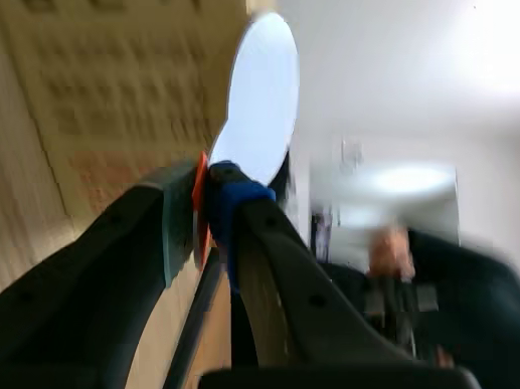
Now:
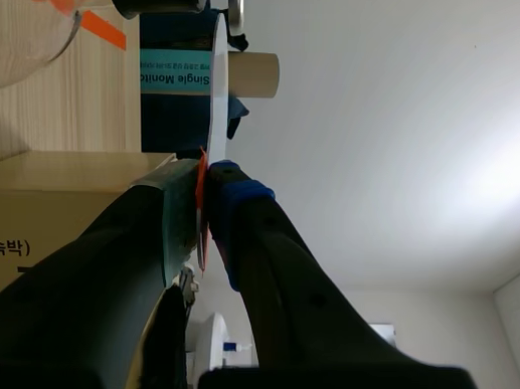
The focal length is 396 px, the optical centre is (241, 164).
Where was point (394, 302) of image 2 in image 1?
[461, 147]
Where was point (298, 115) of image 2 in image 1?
out of view
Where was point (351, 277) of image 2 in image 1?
[418, 121]
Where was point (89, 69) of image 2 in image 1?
out of view
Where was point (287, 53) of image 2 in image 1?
out of view
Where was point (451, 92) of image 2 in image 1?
out of view
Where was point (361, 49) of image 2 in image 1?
out of view
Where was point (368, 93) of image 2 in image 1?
out of view
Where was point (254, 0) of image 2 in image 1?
out of view
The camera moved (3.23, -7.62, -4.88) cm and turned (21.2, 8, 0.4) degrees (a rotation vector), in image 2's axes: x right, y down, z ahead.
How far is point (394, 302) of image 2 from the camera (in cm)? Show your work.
In image 1: (461, 147)
Lens distortion: small
With the camera's turn undone = (461, 147) rotated by (-21.2, -8, -0.4) degrees = (403, 293)
Parallax in x = 403 - 394 = 9 px, too small to triangulate
Estimated depth ≈ 235.5 cm
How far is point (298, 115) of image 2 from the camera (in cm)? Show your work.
In image 1: out of view, so can't triangulate
Estimated depth ≈ 129.4 cm
